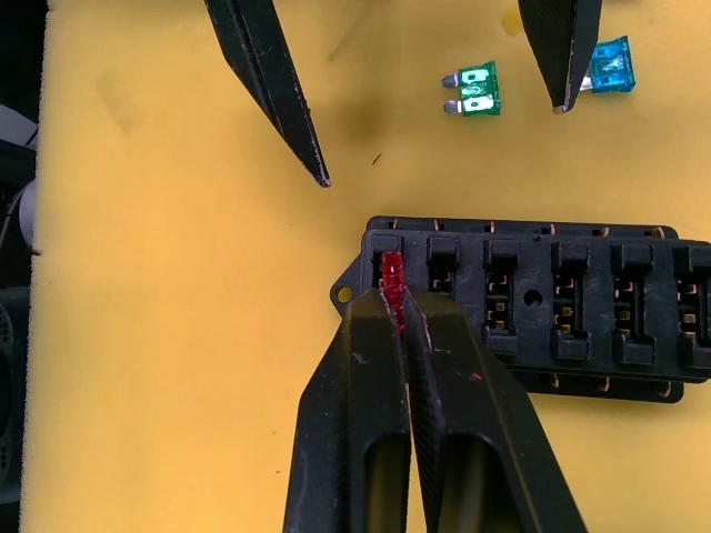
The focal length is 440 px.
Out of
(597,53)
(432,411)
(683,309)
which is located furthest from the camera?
(597,53)

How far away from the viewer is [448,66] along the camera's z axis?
156 millimetres

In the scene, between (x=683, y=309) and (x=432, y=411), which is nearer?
(x=432, y=411)

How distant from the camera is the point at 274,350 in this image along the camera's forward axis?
143 millimetres

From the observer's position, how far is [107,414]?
14.7 centimetres

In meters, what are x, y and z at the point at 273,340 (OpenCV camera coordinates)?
(-0.026, 0.025, 0.144)

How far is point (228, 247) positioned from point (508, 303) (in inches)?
3.65

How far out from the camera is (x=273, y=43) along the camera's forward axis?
0.108 meters

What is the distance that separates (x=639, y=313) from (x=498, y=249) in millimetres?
41

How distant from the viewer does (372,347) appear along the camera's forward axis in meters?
0.070

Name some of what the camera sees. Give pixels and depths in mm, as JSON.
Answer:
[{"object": "red fuse", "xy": [391, 291], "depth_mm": 102}, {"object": "teal fuse", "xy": [611, 66], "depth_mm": 143}]

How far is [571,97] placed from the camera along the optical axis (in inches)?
4.61

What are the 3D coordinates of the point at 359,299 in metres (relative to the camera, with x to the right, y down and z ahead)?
(0.001, 0.007, 0.089)

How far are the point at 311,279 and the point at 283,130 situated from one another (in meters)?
0.052

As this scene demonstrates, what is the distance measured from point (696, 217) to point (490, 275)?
7.9cm

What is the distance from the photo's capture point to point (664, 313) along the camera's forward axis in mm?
112

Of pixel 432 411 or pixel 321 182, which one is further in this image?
pixel 321 182

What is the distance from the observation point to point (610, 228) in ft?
0.430
